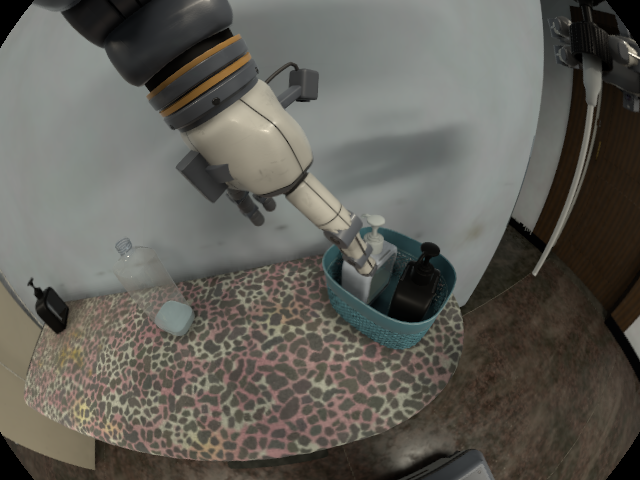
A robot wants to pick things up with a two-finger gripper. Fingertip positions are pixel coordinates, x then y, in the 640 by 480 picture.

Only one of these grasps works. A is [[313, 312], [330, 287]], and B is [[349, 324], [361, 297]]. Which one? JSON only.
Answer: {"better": "B", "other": "off_balance"}

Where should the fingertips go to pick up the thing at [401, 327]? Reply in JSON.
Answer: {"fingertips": [[353, 330], [365, 298]]}

